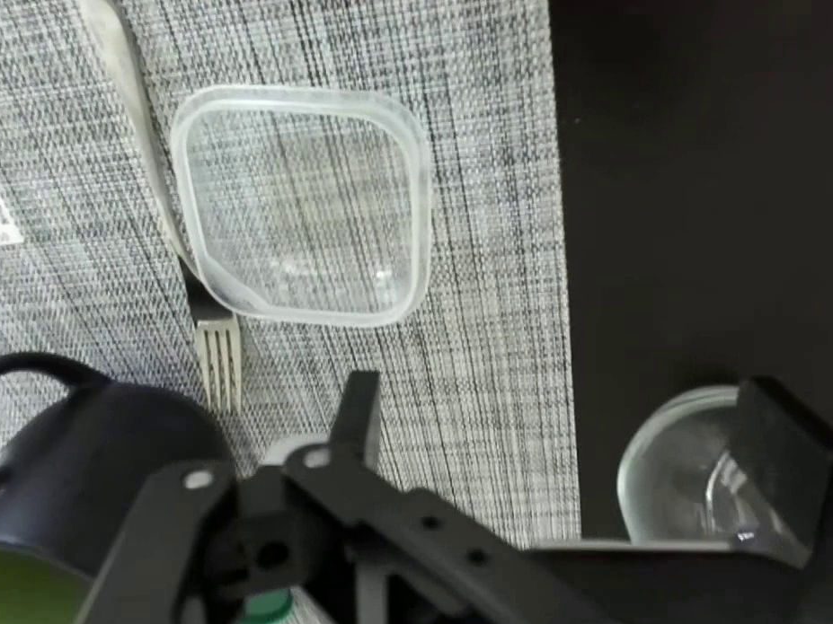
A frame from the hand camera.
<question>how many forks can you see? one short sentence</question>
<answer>There is one fork.</answer>
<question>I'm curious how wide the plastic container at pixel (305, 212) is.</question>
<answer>approx. 10.3 centimetres</answer>
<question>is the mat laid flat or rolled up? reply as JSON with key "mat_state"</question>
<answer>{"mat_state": "laid flat"}</answer>
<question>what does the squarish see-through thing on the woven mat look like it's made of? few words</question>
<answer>clear plastic</answer>
